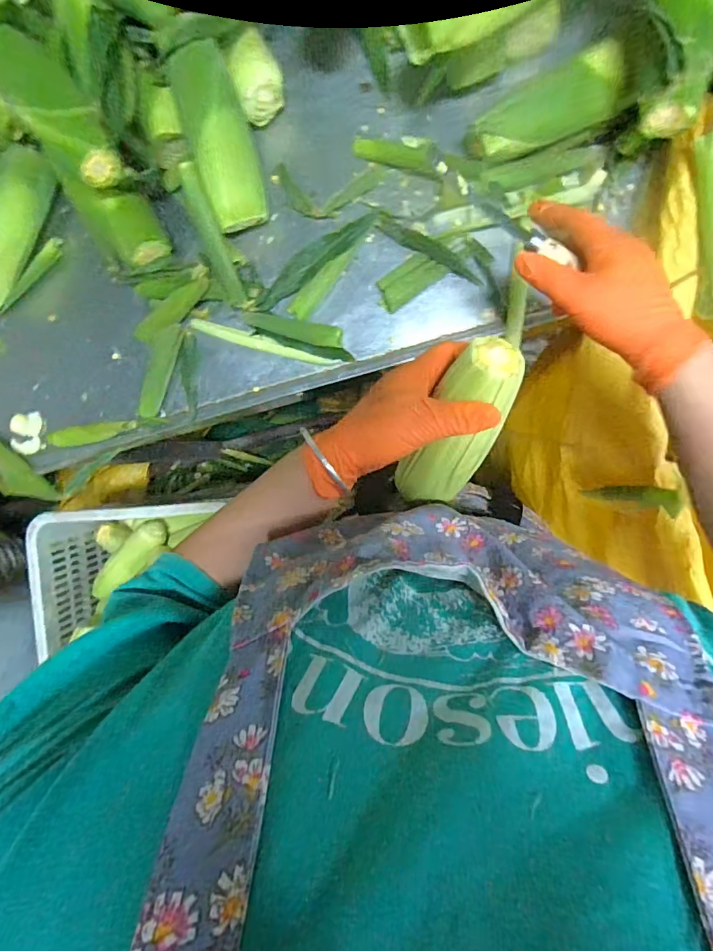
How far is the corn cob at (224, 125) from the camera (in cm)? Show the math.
Opposite edges: (185, 45), (252, 226)
True span ≈ 21.6 cm
Apparent span = √((252 − 185)² + (226 − 45)²) = 193 px
Focal length ≈ 470 px
Distance from the camera = focal length × true span ÷ apparent span = 470 × 21.6 ÷ 193 = 52.6 cm
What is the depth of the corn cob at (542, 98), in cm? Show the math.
Opposite edges: (471, 149), (625, 62)
True span ≈ 18.5 cm
Apparent span = √((625 − 471)² + (149 − 62)²) = 177 px
Distance from the camera = focal length × true span ÷ apparent span = 470 × 18.5 ÷ 177 = 49.1 cm
